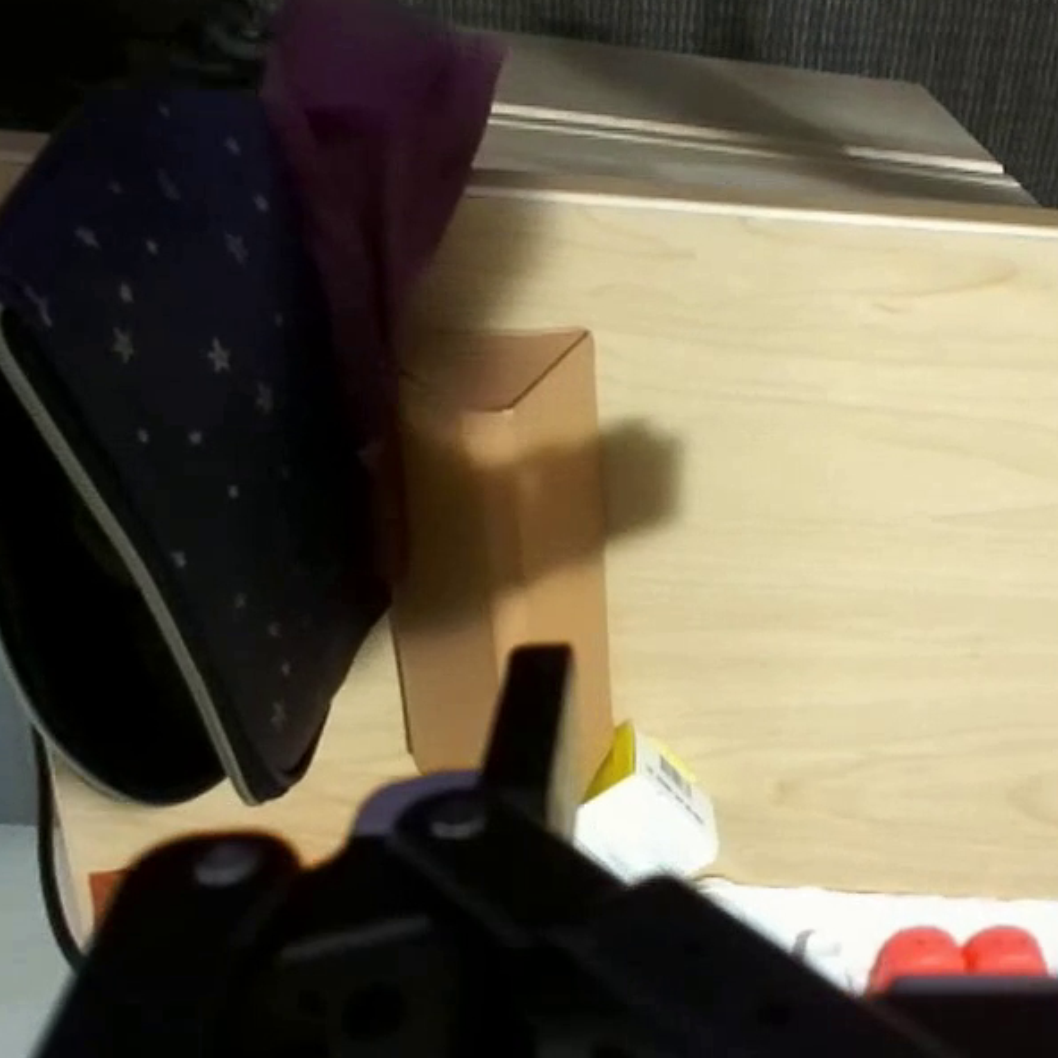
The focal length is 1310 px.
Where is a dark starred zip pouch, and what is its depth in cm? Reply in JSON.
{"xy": [156, 469], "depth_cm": 30.4}
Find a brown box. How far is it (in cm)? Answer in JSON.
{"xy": [497, 394], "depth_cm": 36.9}
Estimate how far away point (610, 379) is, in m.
0.418
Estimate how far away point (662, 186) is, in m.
0.398
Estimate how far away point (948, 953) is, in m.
0.548
